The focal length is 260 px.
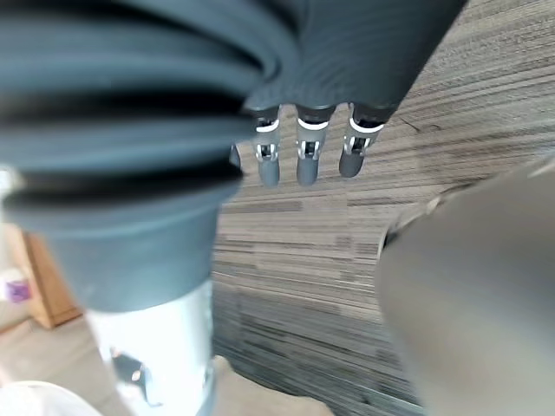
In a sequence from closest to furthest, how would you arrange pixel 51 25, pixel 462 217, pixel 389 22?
pixel 51 25 → pixel 389 22 → pixel 462 217

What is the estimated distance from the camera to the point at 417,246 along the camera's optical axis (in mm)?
142

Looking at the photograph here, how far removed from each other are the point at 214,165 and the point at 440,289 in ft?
0.385

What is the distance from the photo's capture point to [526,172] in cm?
13.7

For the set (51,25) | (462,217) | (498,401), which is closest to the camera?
(51,25)

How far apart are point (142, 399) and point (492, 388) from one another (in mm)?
120

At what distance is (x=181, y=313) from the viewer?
7.4 cm

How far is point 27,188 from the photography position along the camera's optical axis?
4.8cm

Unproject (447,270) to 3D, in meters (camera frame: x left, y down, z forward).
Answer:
(-0.082, 0.024, 0.121)

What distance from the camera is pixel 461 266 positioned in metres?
0.117

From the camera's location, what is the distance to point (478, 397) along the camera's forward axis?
95 millimetres

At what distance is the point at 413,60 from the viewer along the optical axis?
0.065m

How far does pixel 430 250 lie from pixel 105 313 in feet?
0.463

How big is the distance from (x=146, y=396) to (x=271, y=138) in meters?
0.129

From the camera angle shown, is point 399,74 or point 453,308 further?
point 453,308

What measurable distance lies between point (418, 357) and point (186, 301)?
0.365 feet

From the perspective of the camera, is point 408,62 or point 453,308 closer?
point 408,62

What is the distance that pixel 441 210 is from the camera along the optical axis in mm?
149

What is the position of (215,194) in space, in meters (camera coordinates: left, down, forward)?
(0.012, -0.005, 0.059)

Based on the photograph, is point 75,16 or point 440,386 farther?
point 440,386

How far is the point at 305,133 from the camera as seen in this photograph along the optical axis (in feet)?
0.491

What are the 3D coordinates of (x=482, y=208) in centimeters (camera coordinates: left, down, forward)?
(-10.6, -0.5, 13.0)
